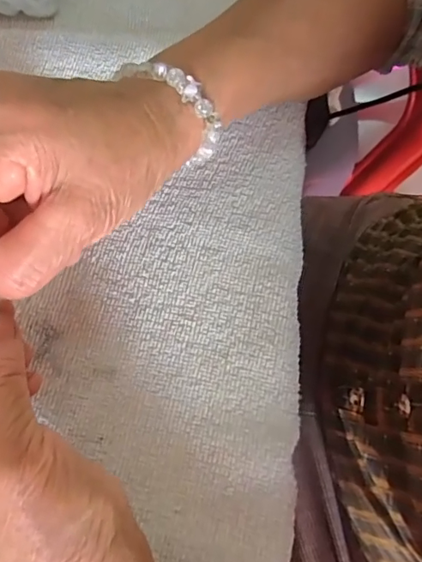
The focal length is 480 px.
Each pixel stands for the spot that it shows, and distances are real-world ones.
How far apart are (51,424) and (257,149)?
0.605ft

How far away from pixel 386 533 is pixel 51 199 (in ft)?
1.060

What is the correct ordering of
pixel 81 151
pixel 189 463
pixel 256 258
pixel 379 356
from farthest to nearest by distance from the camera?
pixel 379 356 > pixel 256 258 > pixel 189 463 > pixel 81 151

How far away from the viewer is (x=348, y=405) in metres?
0.366

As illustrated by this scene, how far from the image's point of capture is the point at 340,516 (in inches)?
16.39

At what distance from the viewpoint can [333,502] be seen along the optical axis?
0.420 meters

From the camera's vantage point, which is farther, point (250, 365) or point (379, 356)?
point (379, 356)

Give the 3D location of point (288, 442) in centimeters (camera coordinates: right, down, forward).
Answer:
(3.4, 7.3, 24.9)

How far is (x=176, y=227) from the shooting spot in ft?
0.865

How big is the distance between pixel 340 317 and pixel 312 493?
14.4 centimetres

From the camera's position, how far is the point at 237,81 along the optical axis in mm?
206

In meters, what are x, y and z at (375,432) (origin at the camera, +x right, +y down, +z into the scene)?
(0.100, 0.091, 0.342)

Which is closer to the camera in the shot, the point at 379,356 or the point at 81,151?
the point at 81,151

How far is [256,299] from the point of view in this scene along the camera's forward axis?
0.261 meters

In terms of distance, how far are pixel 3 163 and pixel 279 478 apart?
0.188 m

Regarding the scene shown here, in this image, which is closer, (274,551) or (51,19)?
(274,551)

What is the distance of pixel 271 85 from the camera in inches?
9.09

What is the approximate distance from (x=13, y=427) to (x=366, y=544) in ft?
1.077

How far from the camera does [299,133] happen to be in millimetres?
285

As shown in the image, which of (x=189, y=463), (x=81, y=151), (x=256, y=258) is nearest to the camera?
(x=81, y=151)

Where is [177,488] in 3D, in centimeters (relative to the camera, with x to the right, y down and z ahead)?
(-1.8, 9.3, 24.1)

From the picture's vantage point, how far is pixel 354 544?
415 mm

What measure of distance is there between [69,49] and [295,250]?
0.181 metres
